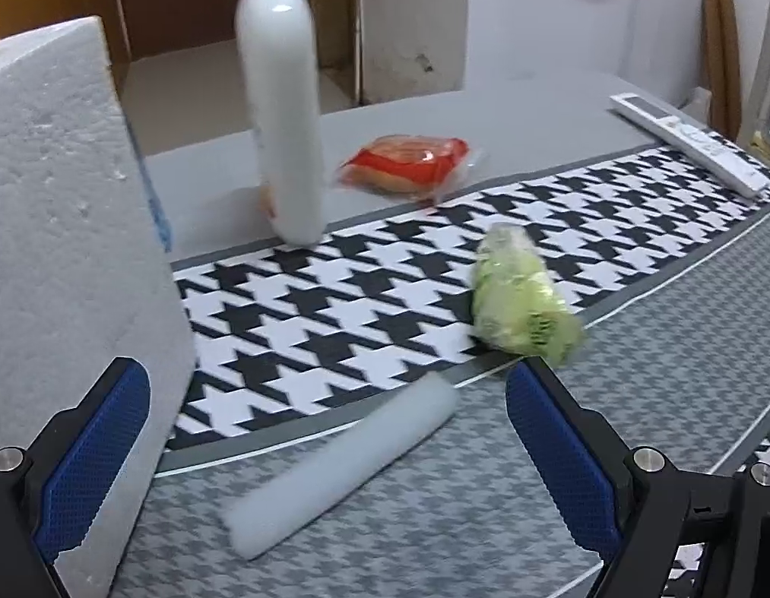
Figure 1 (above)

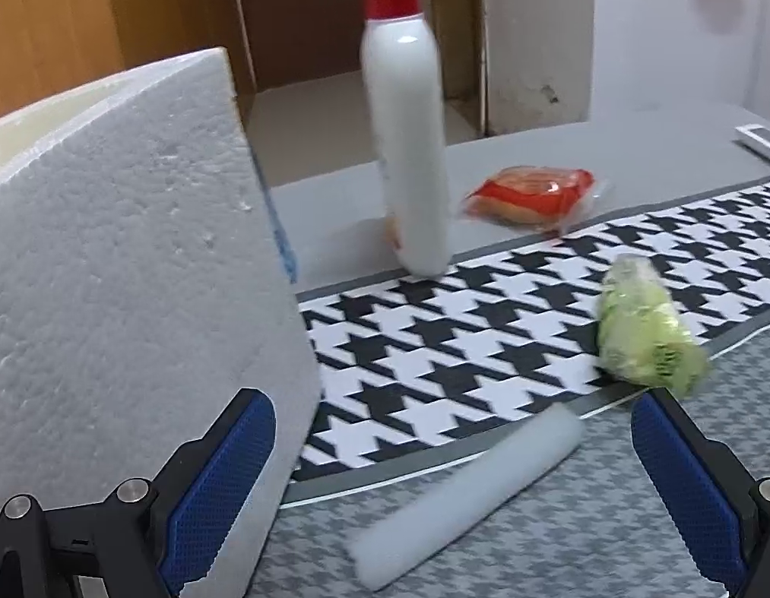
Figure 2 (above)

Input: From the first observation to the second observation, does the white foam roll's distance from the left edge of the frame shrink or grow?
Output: Grow
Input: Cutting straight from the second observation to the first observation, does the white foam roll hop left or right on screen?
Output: Left
